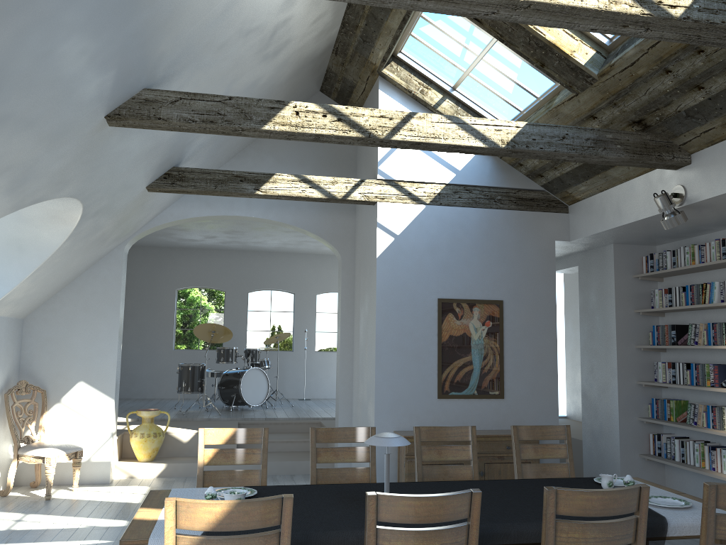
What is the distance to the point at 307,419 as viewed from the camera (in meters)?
9.28

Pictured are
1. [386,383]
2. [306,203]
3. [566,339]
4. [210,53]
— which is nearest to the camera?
[210,53]

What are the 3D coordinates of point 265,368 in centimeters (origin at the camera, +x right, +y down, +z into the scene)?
(-172, 170, 1110)

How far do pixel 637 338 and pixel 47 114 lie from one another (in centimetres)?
621

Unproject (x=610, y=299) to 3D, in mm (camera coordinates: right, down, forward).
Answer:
(2821, 311, 7157)

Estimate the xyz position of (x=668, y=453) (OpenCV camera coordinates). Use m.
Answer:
(3.22, 1.90, 6.63)

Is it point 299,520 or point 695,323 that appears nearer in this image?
point 299,520

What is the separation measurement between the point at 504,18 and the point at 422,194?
3869 mm

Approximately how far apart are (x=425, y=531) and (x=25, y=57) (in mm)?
2921

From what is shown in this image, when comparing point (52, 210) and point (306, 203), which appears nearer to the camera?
point (52, 210)

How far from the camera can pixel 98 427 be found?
7067 mm

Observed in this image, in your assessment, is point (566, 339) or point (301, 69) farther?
point (566, 339)

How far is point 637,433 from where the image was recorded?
6944 millimetres

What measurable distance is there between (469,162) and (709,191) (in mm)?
2566

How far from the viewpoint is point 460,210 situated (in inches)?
269

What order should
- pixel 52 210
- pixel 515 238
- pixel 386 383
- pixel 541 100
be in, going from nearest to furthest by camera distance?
pixel 52 210 < pixel 541 100 < pixel 386 383 < pixel 515 238

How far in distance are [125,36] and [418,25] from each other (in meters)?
3.35

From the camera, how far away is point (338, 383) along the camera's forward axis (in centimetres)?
770

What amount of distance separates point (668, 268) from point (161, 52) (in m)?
5.47

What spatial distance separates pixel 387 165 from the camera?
6735 millimetres

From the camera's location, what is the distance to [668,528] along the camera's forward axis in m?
3.09

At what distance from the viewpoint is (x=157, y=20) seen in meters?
3.75

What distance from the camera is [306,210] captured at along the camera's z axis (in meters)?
7.81
